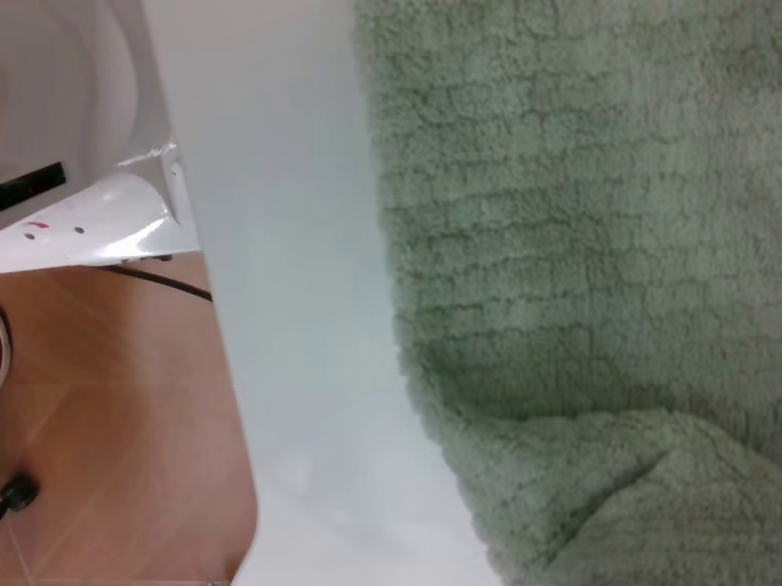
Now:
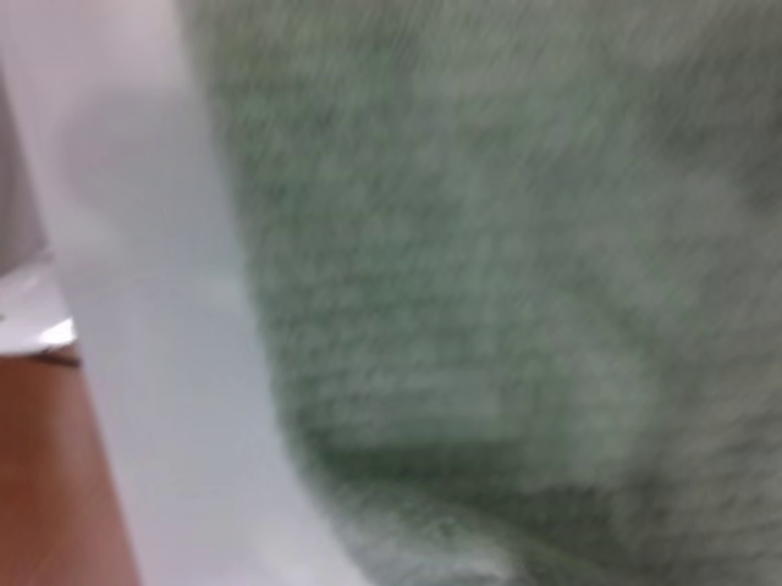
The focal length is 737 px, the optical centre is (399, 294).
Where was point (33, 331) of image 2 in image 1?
[107, 243]
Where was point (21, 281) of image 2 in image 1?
[98, 194]
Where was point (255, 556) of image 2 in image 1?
[367, 472]
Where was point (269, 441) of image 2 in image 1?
[385, 360]
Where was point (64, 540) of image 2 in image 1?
[138, 443]
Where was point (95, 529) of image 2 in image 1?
[167, 434]
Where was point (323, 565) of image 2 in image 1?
[434, 484]
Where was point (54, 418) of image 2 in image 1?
[127, 328]
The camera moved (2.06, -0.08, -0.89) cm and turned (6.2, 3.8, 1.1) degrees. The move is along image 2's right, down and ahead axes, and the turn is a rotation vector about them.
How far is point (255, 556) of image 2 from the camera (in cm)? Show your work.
Same point in image 1: (367, 472)
Lens distortion: small
With the camera's turn undone = (367, 472) rotated by (-6.2, -3.8, -1.1) degrees = (320, 561)
Disparity in x = 320 − 255 = 65 px
Pixels from centre = 320 − 399 = -79 px
Depth = (focal length × move right − pixels from centre × move ahead) ÷ disparity = (737 × 2.06 − (-79) × (-0.89)) ÷ 65 = (1518.22 − 70.31) ÷ 65 = 1447.91 ÷ 65 = 22.3 cm
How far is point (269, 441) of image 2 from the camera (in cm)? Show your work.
Same point in image 1: (385, 360)
Lens distortion: small
With the camera's turn undone = (385, 360) rotated by (-6.2, -3.8, -1.1) degrees = (337, 443)
Disparity in x = 337 − 269 = 68 px
Pixels from centre = 337 − 399 = -62 px
Depth = (focal length × move right − pixels from centre × move ahead) ÷ disparity = (737 × 2.06 − (-62) × (-0.89)) ÷ 68 = (1518.22 − 55.18) ÷ 68 = 1463.04 ÷ 68 = 21.5 cm
